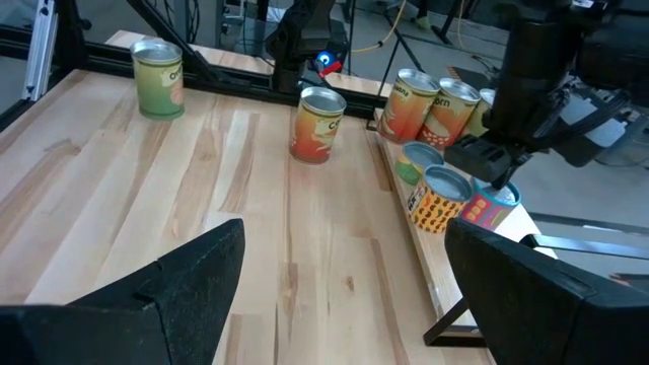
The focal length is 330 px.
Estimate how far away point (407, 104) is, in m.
0.494
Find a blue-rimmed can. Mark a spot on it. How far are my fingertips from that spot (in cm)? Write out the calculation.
Where the fingertips would meet: pixel (353, 237), depth: about 10.9 cm
Blue-rimmed can: pixel (492, 204), depth: about 39.5 cm
Forward = object depth - fingertip depth = 39.5 - 10.9 = 28.6 cm
Right of the fingertips: about 19.5 cm
Down from the fingertips: about 1.0 cm
Distance = sqrt(forward^2 + right^2 + down^2) = sqrt(28.6^2 + 19.5^2 + 1.0^2) = 34.6 cm
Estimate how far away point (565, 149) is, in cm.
31.8
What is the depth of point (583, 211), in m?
2.086
